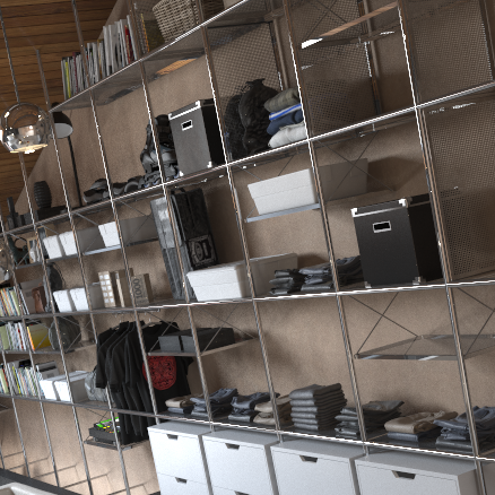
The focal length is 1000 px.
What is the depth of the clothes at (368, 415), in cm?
403.1
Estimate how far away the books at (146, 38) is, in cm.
482.9
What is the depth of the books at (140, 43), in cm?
487.1
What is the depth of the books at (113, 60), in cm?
512.3
